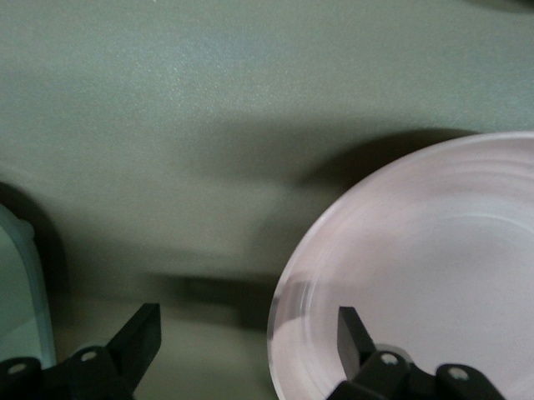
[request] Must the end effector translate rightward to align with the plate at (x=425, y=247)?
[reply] yes
